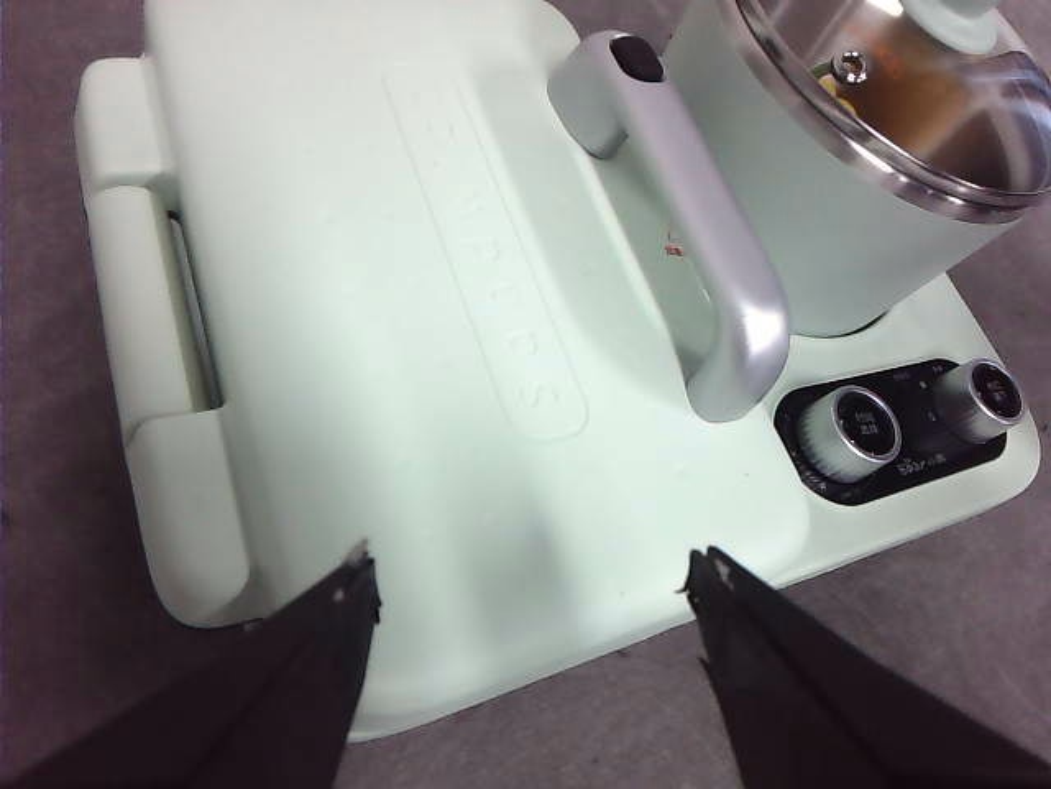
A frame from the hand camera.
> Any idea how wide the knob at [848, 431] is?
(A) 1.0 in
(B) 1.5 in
(B) 1.5 in
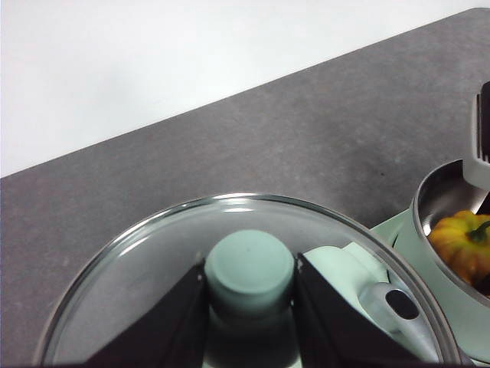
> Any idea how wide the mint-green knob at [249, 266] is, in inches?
1.0 in
